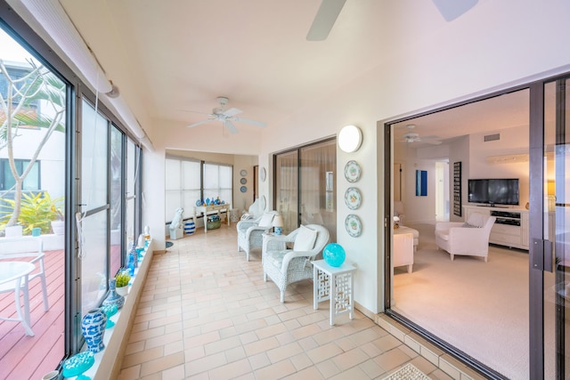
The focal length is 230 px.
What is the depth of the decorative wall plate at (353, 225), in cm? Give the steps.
Edges: (353, 213), (353, 237)
Real size: about 27.8 cm
Size in pixels = 237 - 213 = 24 px
Depth = focal length * real size / size in pixels = 230 * 27.8 / 24 = 266.4 cm
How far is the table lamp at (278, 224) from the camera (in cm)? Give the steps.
Edges: (277, 214), (277, 235)
Real size: about 35.7 cm
Size in pixels = 235 - 214 = 21 px
Depth = focal length * real size / size in pixels = 230 * 35.7 / 21 = 391.0 cm
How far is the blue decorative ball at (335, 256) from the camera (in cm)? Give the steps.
Edges: (334, 242), (334, 267)
Real size: about 27.5 cm
Size in pixels = 267 - 242 = 25 px
Depth = focal length * real size / size in pixels = 230 * 27.5 / 25 = 253.0 cm
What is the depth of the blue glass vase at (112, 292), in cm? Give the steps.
Edges: (114, 278), (105, 306)
Real size: about 25.8 cm
Size in pixels = sqrt((114 - 105)^2 + (306 - 278)^2) = 29 px
Depth = focal length * real size / size in pixels = 230 * 25.8 / 29 = 204.6 cm
